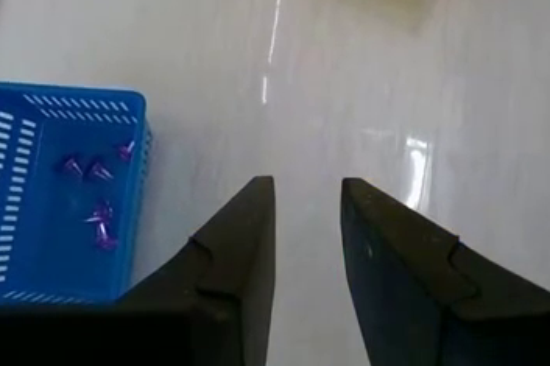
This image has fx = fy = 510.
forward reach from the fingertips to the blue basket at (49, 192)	9.1 inches
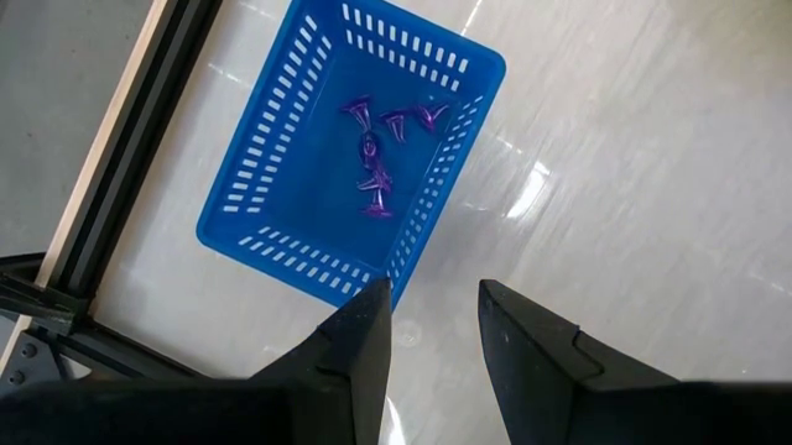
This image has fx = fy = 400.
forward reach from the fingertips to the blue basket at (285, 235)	5.5 inches
